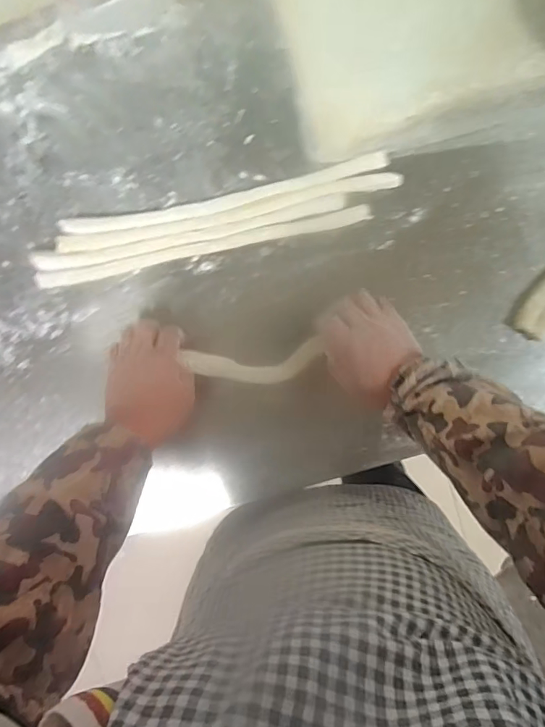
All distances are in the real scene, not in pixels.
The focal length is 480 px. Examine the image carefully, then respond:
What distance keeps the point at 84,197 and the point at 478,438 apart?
1.627 feet

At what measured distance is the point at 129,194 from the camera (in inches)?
22.13

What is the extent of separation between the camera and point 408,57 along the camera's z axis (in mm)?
478

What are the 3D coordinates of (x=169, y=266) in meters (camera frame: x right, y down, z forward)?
(-0.120, -0.113, 0.571)

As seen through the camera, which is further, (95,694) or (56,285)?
(56,285)

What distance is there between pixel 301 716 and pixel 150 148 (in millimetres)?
552

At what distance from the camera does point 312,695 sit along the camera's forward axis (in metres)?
0.21

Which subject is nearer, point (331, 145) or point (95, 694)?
point (95, 694)

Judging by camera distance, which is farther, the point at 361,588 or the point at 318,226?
the point at 318,226

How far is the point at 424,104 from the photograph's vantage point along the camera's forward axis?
491 mm

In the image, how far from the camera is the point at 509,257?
1.818 feet

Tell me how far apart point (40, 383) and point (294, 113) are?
43.4 centimetres

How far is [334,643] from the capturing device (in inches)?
9.33

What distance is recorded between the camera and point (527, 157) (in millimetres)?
544

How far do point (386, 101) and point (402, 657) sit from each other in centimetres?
48.4

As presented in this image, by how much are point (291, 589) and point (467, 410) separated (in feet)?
0.69

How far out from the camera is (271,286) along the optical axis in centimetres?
56.6

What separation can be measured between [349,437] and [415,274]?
21.2cm

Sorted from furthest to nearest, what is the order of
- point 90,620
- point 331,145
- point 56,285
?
1. point 56,285
2. point 331,145
3. point 90,620

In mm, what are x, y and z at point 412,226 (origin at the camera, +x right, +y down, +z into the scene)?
(163, -158, 554)

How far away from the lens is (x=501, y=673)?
22.6 cm

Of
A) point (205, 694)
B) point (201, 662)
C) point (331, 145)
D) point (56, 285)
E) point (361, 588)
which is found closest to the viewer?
point (205, 694)

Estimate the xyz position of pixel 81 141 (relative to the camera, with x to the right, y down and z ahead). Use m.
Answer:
(-0.216, -0.252, 0.561)
